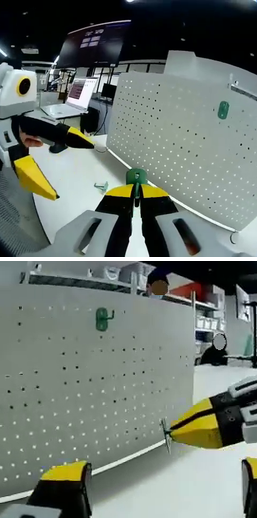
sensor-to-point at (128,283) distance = 2.7 meters
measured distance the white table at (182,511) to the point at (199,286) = 4.9 meters
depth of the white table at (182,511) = 0.3 meters
